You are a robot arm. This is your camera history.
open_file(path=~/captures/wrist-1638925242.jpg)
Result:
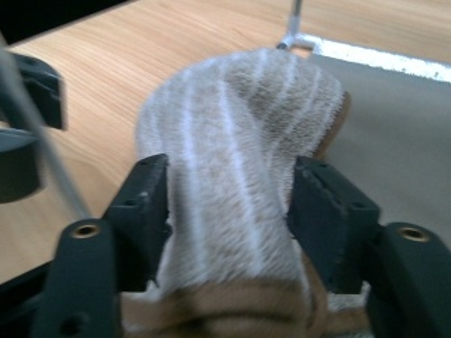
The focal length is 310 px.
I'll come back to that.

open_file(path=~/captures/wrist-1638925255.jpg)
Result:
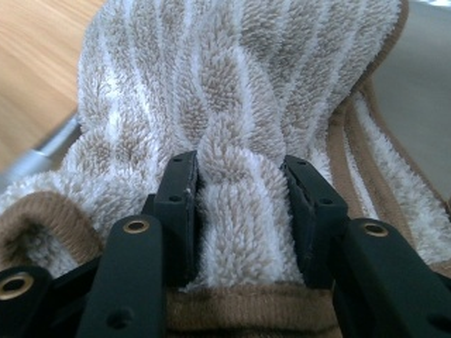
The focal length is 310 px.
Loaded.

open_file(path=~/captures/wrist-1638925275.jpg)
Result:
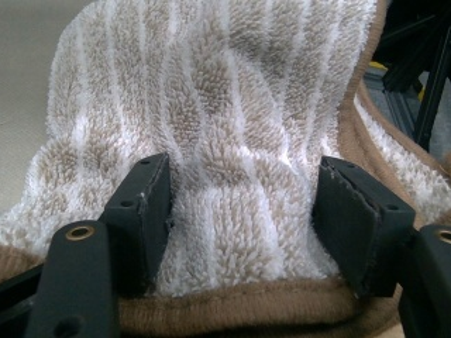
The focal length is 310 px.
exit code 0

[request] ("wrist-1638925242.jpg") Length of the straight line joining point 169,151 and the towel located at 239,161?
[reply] Somewhere around 0.026 m.
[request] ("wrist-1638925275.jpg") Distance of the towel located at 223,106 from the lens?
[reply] About 0.098 m.
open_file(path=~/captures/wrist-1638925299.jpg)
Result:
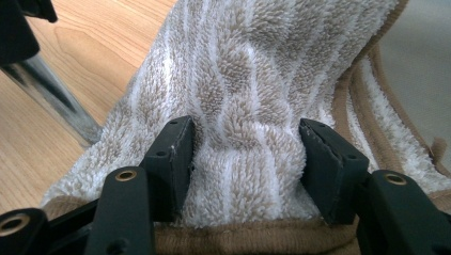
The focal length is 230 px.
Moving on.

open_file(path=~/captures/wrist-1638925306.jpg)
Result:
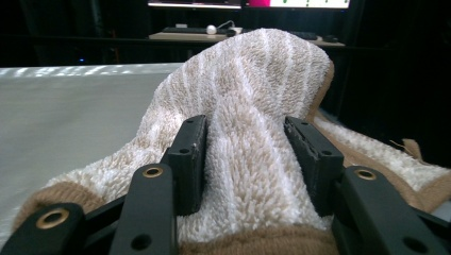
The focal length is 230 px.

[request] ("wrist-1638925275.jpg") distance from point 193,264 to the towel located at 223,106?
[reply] About 0.049 m apart.
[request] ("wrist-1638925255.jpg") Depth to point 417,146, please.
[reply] Depth: 0.146 m.
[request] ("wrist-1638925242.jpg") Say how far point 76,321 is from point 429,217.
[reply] 0.182 m
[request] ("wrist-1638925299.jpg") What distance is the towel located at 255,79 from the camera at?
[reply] I'd estimate 0.095 m.
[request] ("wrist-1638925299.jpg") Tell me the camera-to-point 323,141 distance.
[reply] About 0.083 m from the camera.
